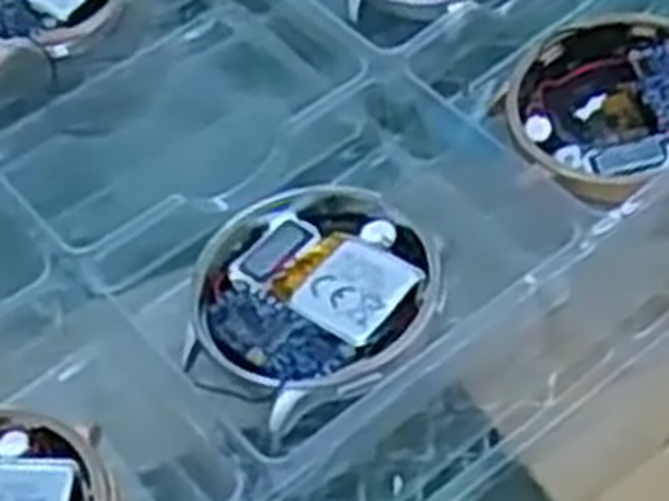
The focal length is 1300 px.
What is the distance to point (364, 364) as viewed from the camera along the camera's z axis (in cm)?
22.2

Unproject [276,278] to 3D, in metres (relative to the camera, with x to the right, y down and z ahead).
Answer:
(-0.010, 0.005, 0.237)

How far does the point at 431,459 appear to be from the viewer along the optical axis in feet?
0.778

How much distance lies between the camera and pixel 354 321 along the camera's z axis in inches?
8.95

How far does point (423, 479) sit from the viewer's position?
0.776ft

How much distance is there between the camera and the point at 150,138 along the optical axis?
278mm

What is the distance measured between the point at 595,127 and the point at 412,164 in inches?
1.45

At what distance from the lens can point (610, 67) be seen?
26.3 cm

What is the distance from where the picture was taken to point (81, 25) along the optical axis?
287 mm

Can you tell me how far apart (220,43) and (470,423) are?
105 millimetres

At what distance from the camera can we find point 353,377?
0.220m

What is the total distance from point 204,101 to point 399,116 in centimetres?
4.5

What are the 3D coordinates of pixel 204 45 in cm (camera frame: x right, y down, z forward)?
(-2.8, -4.5, 29.1)

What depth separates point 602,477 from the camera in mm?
232

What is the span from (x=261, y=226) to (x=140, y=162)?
0.040m

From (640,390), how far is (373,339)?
5.2 cm

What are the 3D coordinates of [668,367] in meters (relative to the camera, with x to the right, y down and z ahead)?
(0.062, 0.022, 0.239)
